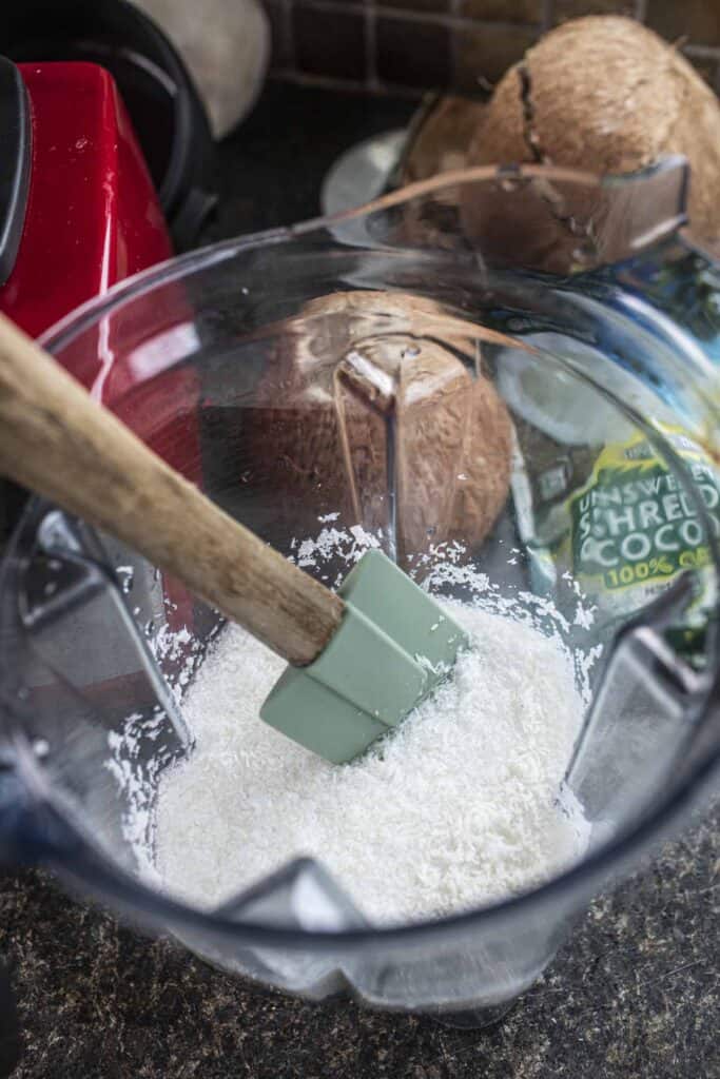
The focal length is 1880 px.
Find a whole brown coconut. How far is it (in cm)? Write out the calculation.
Pixel: (381, 423)
Opposite edges: (286, 337), (493, 523)
Size in pixels = √((493 - 286)² + (523 - 337)²) = 278 px
Actual size ≈ 10.5 cm
Depth = focal length · actual size / size in pixels = 1880 · 10.5 / 278 = 71.0 cm
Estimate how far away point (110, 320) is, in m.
0.636
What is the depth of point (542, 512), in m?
0.699
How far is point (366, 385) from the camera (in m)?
0.711
